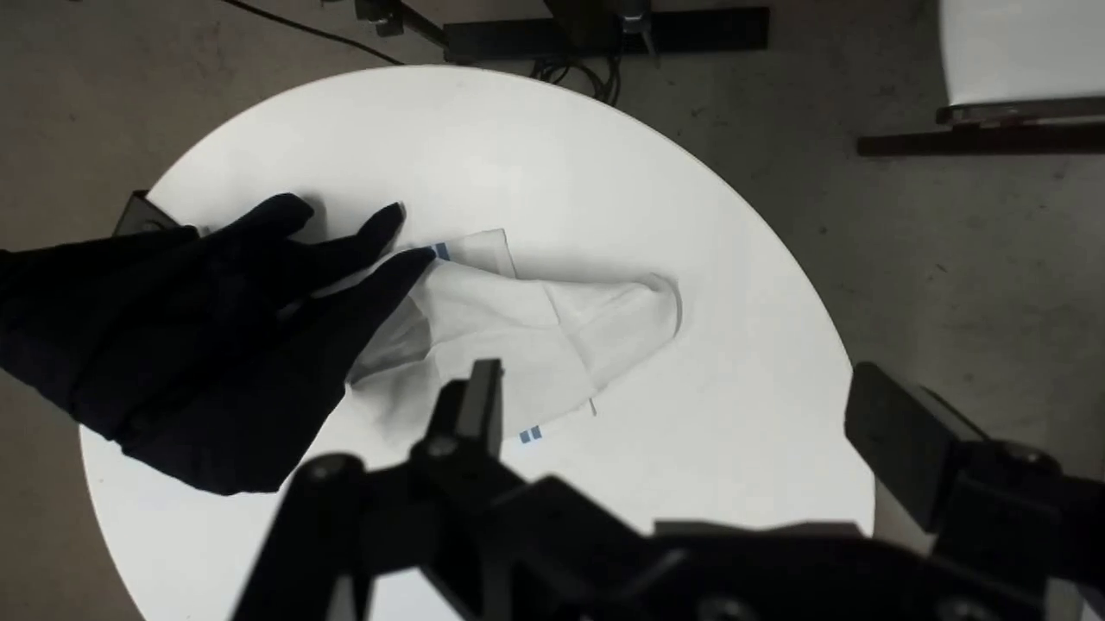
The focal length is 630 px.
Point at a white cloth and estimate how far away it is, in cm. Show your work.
Location: (508, 346)
Edge pixels: (512, 261), (514, 436)
Span in the image = √((514 - 512)² + (436 - 261)²) = 175 px
Actual span ≈ 18.3 cm
Depth = focal length × actual span / span in the image = 630 × 18.3 / 175 = 65.9 cm
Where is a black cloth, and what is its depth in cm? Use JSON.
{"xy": [198, 346], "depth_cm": 47.5}
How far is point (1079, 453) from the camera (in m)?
1.256
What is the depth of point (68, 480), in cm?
182.5
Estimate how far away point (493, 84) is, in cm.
61.9
